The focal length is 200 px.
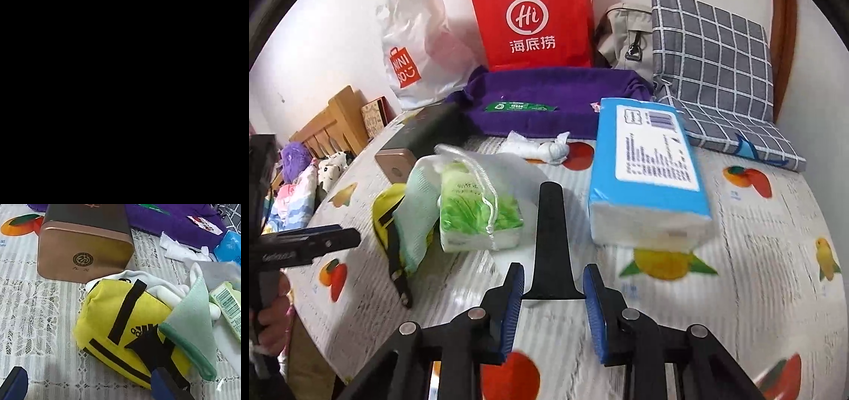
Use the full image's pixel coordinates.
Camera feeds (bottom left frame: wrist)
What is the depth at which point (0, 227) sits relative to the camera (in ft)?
0.680

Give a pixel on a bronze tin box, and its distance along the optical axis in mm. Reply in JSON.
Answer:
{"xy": [90, 230], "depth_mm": 155}

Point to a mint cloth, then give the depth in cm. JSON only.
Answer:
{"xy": [194, 322], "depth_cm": 15.8}

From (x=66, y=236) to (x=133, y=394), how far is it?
14.0cm

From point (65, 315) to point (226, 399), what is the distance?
19.6 centimetres

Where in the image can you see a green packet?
(239, 318)

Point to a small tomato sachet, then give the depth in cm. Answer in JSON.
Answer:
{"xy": [205, 225], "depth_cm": 37.2}

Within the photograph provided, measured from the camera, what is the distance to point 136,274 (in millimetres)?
194

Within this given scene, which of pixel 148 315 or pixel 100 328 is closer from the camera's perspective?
pixel 100 328

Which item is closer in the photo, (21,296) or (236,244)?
(21,296)

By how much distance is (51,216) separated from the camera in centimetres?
15.1

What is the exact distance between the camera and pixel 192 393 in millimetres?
176

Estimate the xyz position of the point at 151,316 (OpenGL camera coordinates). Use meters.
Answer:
(0.027, -0.012, -0.173)

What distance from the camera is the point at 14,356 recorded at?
0.138m

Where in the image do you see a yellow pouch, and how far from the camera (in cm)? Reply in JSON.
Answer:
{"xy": [122, 332], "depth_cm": 15.9}

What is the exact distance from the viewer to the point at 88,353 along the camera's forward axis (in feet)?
0.488

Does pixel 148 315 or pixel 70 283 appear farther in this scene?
pixel 70 283

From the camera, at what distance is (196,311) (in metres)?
0.160

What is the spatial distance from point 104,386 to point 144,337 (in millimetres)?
51

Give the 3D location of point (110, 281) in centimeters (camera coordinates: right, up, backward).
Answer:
(-0.8, 1.7, -17.0)

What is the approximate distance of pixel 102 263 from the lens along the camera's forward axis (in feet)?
0.593

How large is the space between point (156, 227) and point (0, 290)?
0.737ft
